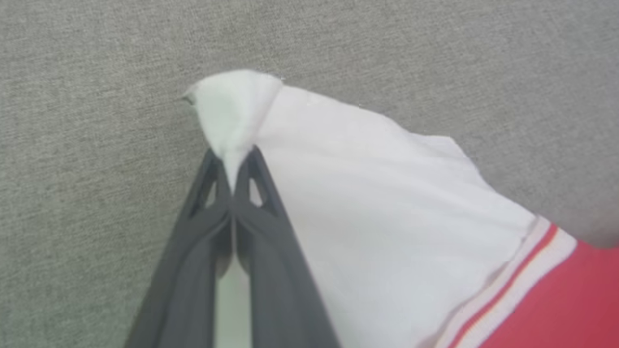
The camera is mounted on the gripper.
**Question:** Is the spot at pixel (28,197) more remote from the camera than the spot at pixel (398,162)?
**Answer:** no

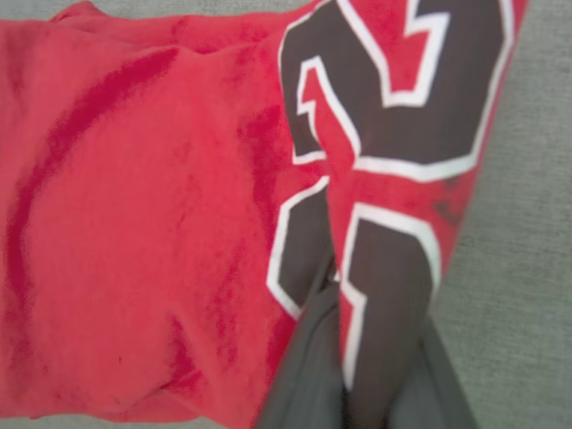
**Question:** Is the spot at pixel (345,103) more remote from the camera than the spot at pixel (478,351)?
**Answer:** no

